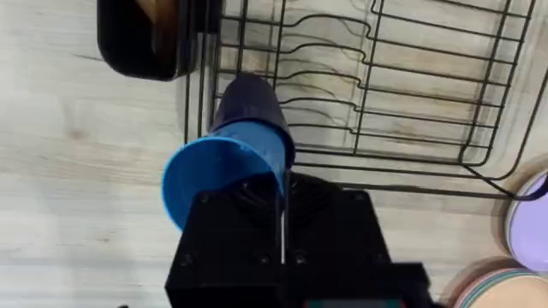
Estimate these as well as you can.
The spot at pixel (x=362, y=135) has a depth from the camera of 39.2 cm.
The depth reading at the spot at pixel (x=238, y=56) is 34.5 cm.
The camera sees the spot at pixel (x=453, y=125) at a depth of 41.4 cm.
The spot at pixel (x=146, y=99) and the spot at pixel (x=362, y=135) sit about 25.8 cm from each other.
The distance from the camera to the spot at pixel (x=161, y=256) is 39.5 cm.
